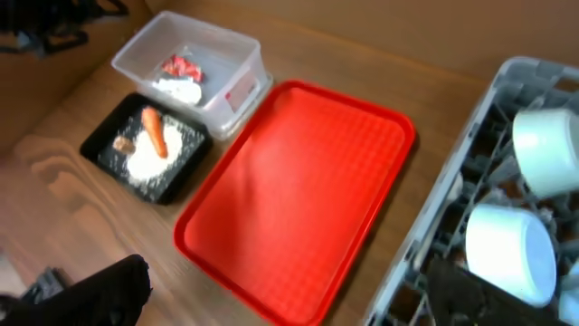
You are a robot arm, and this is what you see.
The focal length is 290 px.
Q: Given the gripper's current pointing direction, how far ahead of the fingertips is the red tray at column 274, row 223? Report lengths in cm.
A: approximately 34.0 cm
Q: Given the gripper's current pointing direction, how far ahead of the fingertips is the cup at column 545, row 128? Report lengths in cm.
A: approximately 26.6 cm
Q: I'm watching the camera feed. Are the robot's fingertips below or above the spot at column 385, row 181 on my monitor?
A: below
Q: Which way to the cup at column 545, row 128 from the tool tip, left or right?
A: right
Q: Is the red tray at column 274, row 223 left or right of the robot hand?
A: left
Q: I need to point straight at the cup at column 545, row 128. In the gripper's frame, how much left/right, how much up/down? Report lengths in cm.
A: right by 31.1 cm and down by 3.7 cm
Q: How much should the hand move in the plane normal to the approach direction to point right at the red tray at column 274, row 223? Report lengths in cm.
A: left by 2.3 cm and down by 23.0 cm
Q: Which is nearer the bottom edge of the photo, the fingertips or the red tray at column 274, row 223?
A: the fingertips
